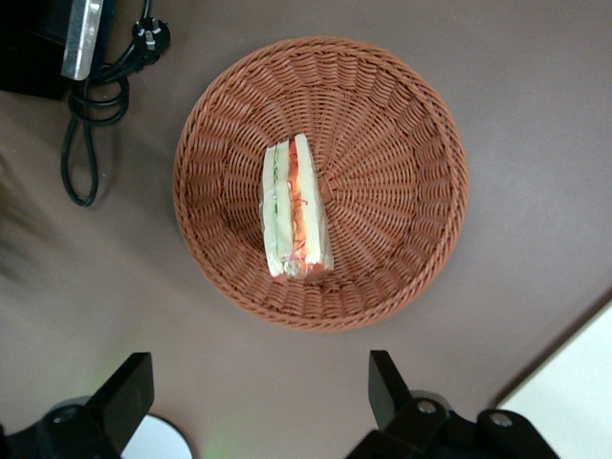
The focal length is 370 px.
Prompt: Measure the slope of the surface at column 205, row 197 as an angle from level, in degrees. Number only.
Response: 60

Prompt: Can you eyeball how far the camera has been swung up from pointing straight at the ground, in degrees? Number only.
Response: 14

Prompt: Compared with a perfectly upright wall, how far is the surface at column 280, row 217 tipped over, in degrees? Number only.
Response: 47

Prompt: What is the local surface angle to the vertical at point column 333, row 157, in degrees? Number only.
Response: 85

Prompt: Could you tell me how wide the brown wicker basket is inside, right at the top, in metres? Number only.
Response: 0.272

